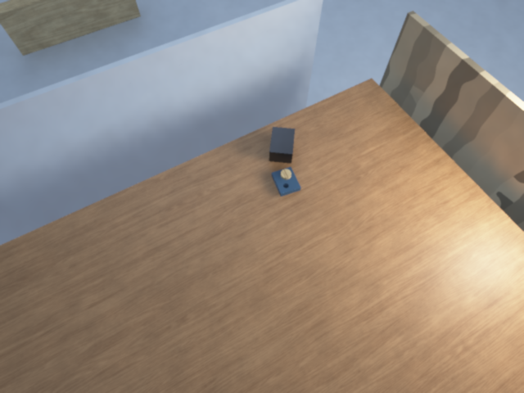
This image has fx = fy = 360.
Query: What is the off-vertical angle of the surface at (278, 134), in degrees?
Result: Approximately 90 degrees
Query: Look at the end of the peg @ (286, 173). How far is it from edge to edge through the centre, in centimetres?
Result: Approximately 2.8 cm
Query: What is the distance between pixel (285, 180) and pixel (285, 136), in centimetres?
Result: Approximately 12.7 cm
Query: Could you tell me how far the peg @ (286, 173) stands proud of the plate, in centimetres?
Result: Approximately 0.8 cm
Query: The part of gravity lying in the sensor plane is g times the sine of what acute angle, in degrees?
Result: Approximately 28 degrees
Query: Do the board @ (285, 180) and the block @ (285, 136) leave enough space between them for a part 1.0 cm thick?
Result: Yes
